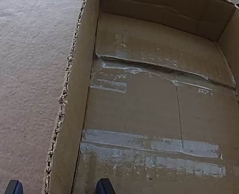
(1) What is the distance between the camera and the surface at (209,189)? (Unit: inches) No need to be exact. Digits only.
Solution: 6
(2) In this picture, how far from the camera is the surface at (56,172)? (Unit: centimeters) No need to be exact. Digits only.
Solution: 8
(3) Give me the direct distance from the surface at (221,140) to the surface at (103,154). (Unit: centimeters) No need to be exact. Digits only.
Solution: 11
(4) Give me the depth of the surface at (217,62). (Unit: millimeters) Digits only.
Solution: 229
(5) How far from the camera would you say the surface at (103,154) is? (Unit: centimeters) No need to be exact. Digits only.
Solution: 14
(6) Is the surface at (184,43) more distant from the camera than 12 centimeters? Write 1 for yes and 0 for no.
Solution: 1
